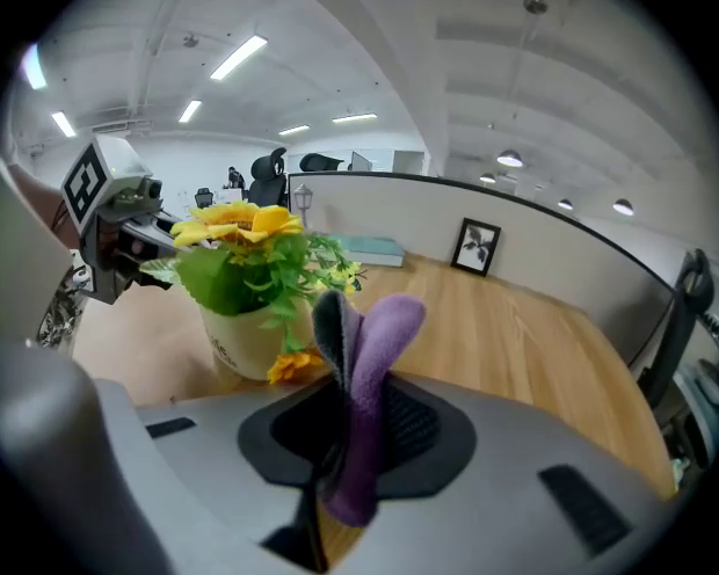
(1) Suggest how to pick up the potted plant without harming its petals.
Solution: Grip the pot, not the flowers.
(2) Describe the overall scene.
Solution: A gripper holding a soft purple and grey cloth-like item is above a wooden desk in a bright office. On the desk are a potted arrangement of yellow and orange flowers, a teal book-like object, a small lantern-shaped item and a black picture frame. Behind the partition are office chairs, white walls and ceiling lights, and another gripper device with a black and white marker is at the left.
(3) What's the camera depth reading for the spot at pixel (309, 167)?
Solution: ~1.035 metres.
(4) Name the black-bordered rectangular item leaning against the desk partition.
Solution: It is a picture frame with a dark plant-like image on a white background.
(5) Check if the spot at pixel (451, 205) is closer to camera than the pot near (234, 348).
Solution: No.
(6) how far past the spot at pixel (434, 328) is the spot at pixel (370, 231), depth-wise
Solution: ~0.360 metres.
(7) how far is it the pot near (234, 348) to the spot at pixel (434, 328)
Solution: ~0.253 metres.
